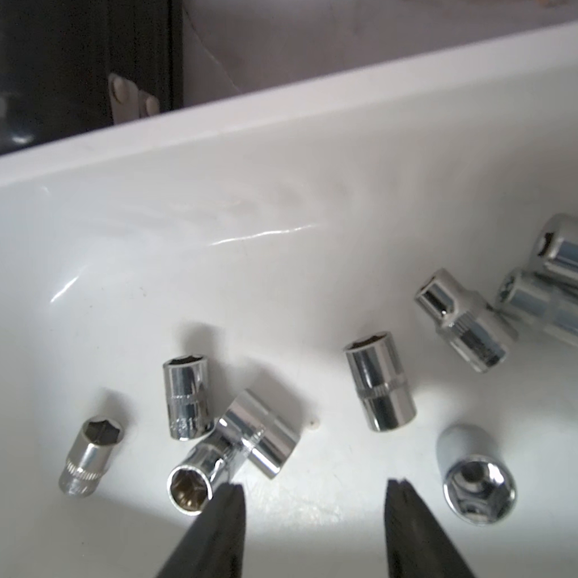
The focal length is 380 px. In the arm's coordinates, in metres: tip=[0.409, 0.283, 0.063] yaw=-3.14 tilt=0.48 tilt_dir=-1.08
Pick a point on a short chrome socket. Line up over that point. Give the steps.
Short chrome socket: pixel (538, 304)
Going straight down, the gripper lands at: (346, 434)
Error right in the image ≈ 0.057 m
Error up in the image ≈ 0.045 m
Image right, in the arm's axes = (cos(yaw), sin(yaw)) = (cos(-3.14), sin(-3.14)) = (-1.000, -0.002)
Image up, in the arm's axes = (-sin(yaw), cos(yaw)) = (0.002, -1.000)
Move = error right * image right + error up * image up = 0.057 * (-1.000, -0.002) + 0.045 * (0.002, -1.000) = (-0.057, -0.045) m
Goal = tip + move = (0.409, 0.283) + (-0.057, -0.045) = (0.352, 0.238) m
Distance to move = sqrt((-0.057)^2 + (-0.045)^2) = 0.073 m
Lined up already (within 0.02 m)? 0.073 >= 0.02, so no
